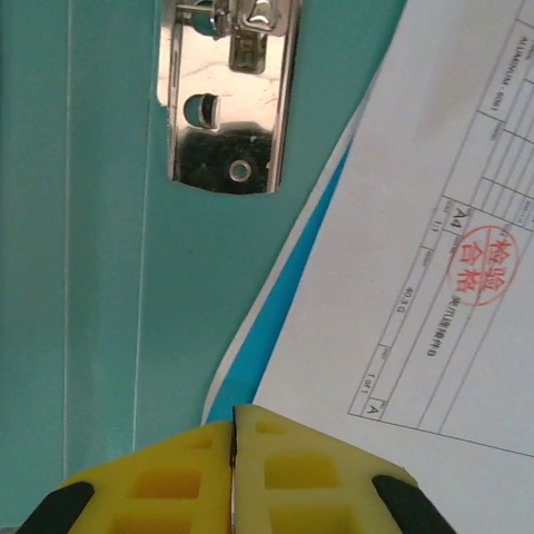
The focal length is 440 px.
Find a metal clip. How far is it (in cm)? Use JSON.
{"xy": [226, 60], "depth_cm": 10.9}
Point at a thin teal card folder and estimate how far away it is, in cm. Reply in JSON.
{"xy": [129, 275], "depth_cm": 12.1}
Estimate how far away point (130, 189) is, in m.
0.116
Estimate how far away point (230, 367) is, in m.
0.130
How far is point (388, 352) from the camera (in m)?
0.134
